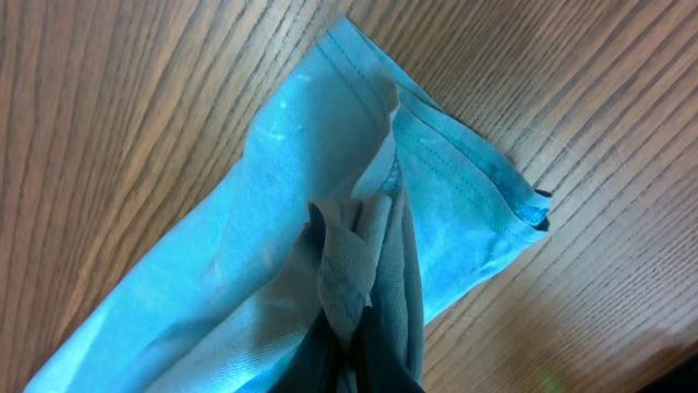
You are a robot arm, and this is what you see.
The range from the camera to point <183, 171> is 0.192 meters.
In camera coordinates, point <61, 253> has a depth of 0.219 meters.
The camera sees point <278, 235> at a depth of 0.195 meters.
The estimated distance from point <61, 253> to point <128, 150> is 0.091 meters.
The estimated depth of point <76, 126> from the camera is 0.184 meters.
Out of point <128, 150> and point <506, 23>, closest to the camera is point <506, 23>.
